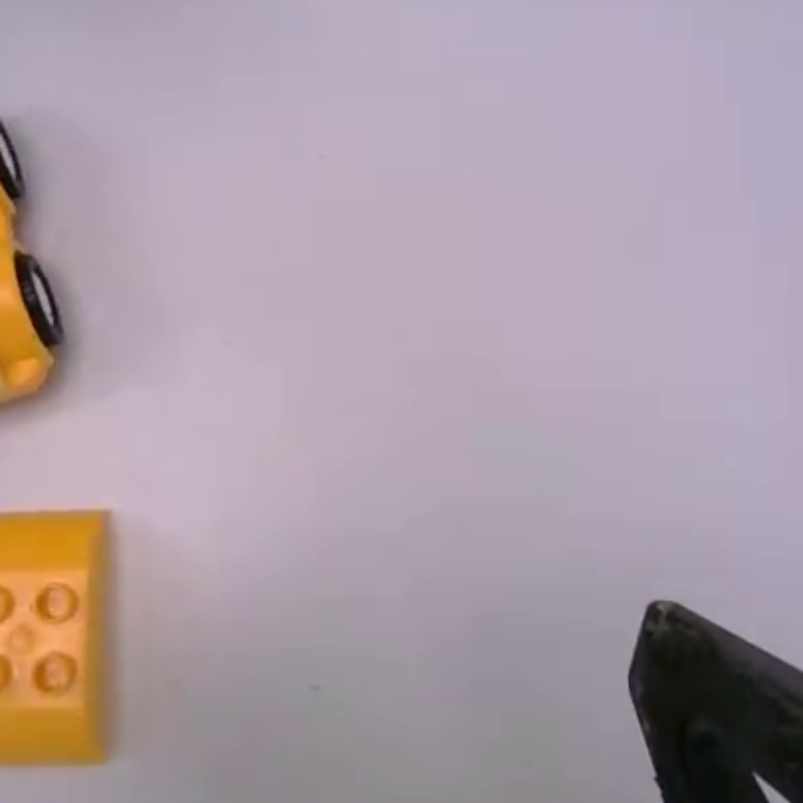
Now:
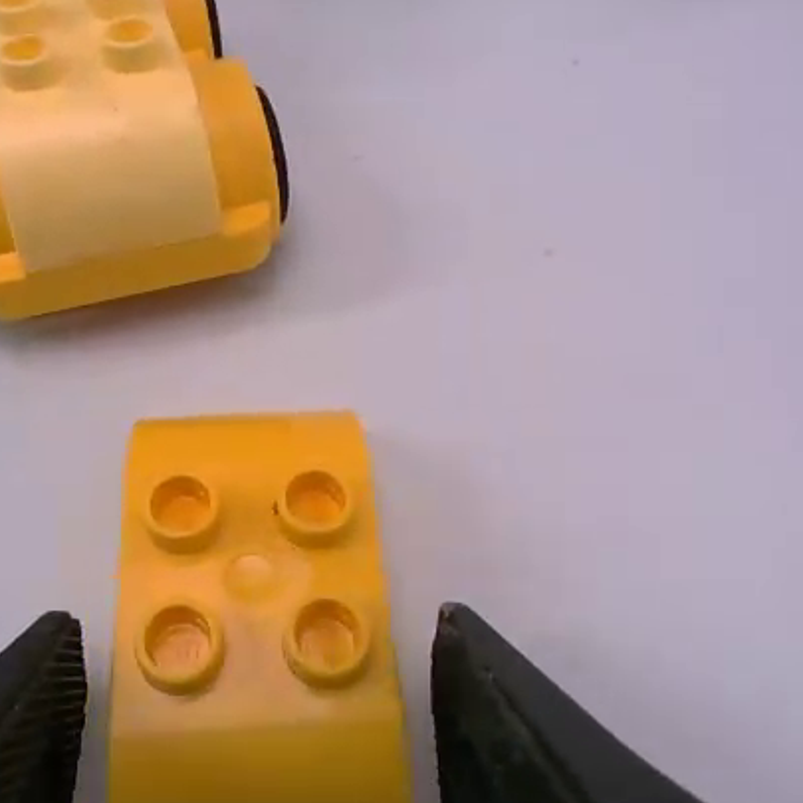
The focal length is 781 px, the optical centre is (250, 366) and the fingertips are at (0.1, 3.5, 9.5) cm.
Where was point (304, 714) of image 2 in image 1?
[41, 706]
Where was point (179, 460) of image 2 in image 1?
out of view
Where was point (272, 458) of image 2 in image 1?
[38, 575]
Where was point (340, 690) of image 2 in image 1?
[58, 695]
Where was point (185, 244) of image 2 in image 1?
out of view
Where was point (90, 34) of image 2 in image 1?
out of view
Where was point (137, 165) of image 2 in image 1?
out of view
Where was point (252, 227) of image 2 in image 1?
[29, 376]
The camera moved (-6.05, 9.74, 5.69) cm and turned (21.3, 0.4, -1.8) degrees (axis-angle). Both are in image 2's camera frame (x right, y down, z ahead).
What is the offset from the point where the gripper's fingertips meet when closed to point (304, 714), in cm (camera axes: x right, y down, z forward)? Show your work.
In image 1: (41, 706)
Lens distortion: small
With the camera's turn undone = (41, 706) rotated by (-21.3, -0.4, 1.8) degrees = (-46, 1134)
Disparity in y = 1134 - 714 = 420 px
Pixels from centre = 1134 - 366 = 768 px
Depth = (focal length * move down - pixels from centre * move ahead) / disparity = (781 * 9.74 - 768 * 5.69) / 420 = (7606.94 - 4369.92) / 420 = 3237.02 / 420 = 7.7 cm
Right of the camera = (x - centre x) * depth / focal length = (304 - 250) * 7.7 / 781 = 0.5 cm
Down from the camera = (y - centre y) * depth / focal length = (714 - 366) * 7.7 / 781 = 3.4 cm
From the fingertips = (right, down, depth) - fingertips = (0.5, 3.4, 7.7) - (0.1, 3.5, 9.5) = (0.4, -0.1, -1.8) cm
Would the fingertips close on that exact spot? yes
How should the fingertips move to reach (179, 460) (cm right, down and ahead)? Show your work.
In image 1: out of view, so can't triangulate
Depth ≈ 10.1 cm
Right of the camera = (x - centre x) * depth / focal length = (179 - 250) * 10.1 / 781 = -0.9 cm
Down from the camera = (y - centre y) * depth / focal length = (460 - 366) * 10.1 / 781 = 1.2 cm
From the fingertips = (right, down, depth) - fingertips = (-0.9, 1.2, 10.1) - (0.1, 3.5, 9.5) = (-1.0, -2.3, 0.6) cm
Would the fingertips close on that exact spot? no
